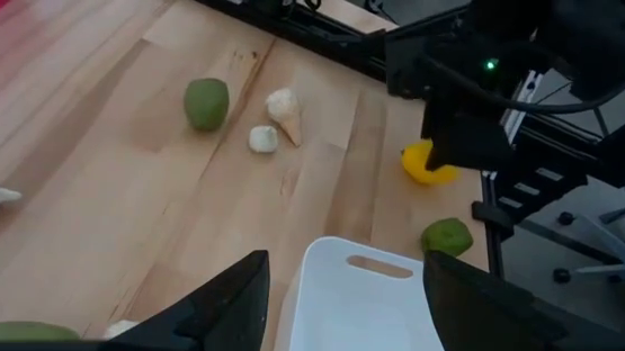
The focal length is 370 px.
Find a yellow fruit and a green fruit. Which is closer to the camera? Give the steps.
Yellow fruit: at (416, 153), depth ≈ 44.0 cm
Green fruit: at (207, 91), depth ≈ 36.7 cm
Compare the depths: 36.7 < 44.0
Closer: green fruit
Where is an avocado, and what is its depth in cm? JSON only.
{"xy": [15, 331], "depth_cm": 21.7}
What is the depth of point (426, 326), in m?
0.322
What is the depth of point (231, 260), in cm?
32.3
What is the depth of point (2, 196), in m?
0.274
